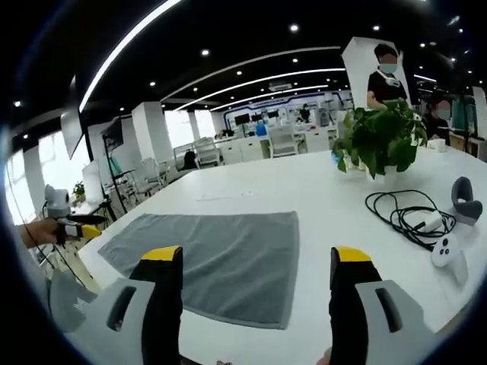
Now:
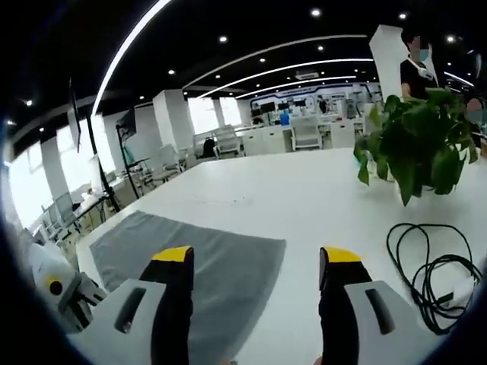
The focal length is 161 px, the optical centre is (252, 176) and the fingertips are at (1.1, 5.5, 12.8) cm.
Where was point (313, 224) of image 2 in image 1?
[311, 200]
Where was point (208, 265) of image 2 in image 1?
[236, 243]
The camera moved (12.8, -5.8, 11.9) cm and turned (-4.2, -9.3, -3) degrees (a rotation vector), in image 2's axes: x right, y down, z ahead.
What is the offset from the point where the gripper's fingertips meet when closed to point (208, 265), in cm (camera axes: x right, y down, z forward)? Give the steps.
Match in image 1: (236, 243)
Lens distortion: too large to triangulate
Depth by eye ≈ 29.2 cm
Right of the camera ≈ -9.3 cm
Down from the camera ≈ 18.7 cm
From the fingertips = (right, down, depth) - fingertips = (-9.3, 18.7, 29.2) - (1.1, 5.5, 12.8) = (-10.4, 13.2, 16.4) cm
Between the fingers? no
